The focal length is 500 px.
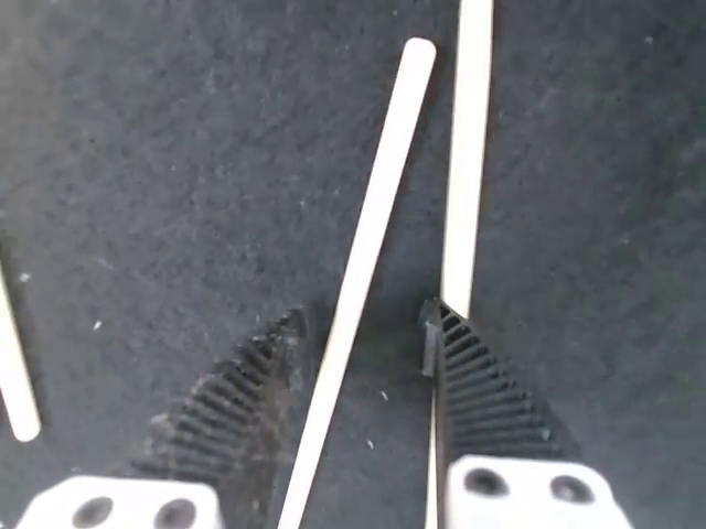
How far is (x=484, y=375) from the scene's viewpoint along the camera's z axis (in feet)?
0.331

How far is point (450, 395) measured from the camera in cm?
9.7

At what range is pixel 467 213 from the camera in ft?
0.381

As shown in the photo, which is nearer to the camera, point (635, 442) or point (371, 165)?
point (371, 165)

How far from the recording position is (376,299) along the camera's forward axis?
12.7 cm

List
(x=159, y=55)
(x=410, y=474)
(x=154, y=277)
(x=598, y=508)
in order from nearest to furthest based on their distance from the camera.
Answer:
(x=598, y=508) < (x=159, y=55) < (x=154, y=277) < (x=410, y=474)

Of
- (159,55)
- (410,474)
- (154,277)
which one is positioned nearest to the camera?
(159,55)

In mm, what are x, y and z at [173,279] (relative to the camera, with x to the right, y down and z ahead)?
(-43, 6, 124)

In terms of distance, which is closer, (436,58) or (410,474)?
(436,58)

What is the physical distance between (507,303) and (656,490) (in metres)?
0.089

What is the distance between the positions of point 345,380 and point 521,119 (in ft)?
0.262

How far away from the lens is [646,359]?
0.444ft

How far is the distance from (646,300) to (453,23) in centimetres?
8.4

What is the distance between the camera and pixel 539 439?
0.283 ft

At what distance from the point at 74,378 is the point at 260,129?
0.087 metres

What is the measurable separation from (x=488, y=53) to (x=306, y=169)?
0.044 meters

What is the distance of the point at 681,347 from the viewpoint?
13.4 cm

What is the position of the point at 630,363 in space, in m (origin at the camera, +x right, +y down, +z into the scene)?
(0.076, 0.029, 0.135)

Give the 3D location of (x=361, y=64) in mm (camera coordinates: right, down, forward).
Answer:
(3, -39, 102)

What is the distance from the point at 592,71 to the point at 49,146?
117 millimetres

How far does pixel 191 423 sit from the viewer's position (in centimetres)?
9.0

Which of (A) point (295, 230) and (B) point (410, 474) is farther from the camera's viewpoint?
(B) point (410, 474)

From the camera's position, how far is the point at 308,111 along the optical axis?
10.6cm
